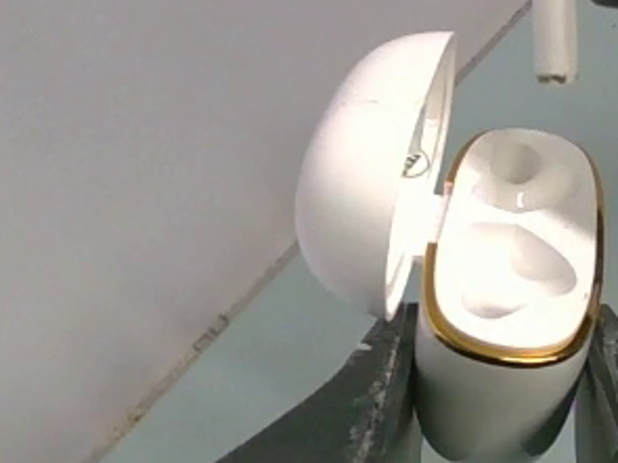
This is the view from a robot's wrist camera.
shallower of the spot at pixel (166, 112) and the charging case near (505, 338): The charging case near (505, 338)
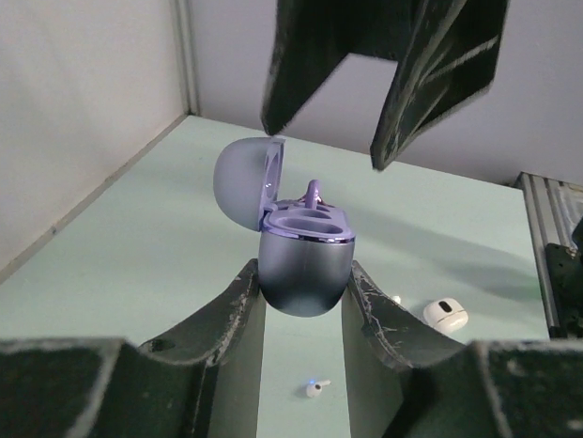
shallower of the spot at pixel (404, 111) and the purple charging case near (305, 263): The purple charging case near (305, 263)
